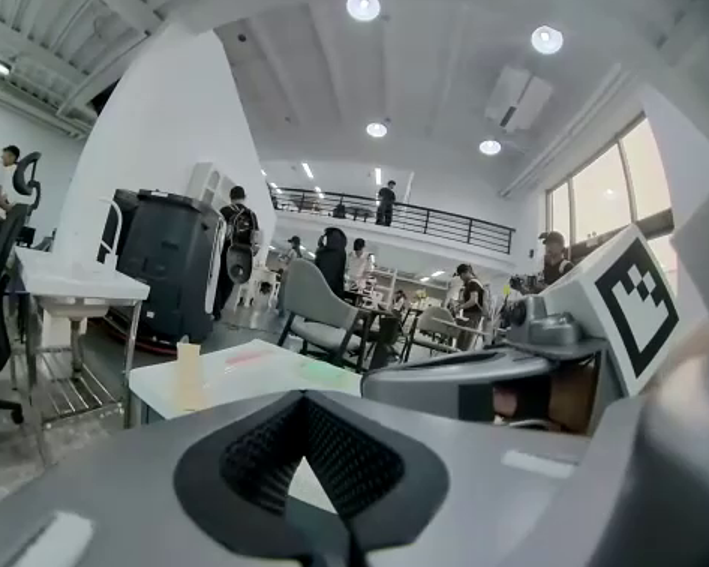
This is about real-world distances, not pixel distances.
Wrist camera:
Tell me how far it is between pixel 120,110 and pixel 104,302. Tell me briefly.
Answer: Best guess: 1277 millimetres.
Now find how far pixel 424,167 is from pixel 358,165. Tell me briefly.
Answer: I get 1997 millimetres.
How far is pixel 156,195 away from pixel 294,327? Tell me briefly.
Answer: It comes to 1184 millimetres.
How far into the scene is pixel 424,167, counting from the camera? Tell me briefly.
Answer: About 6436 millimetres.
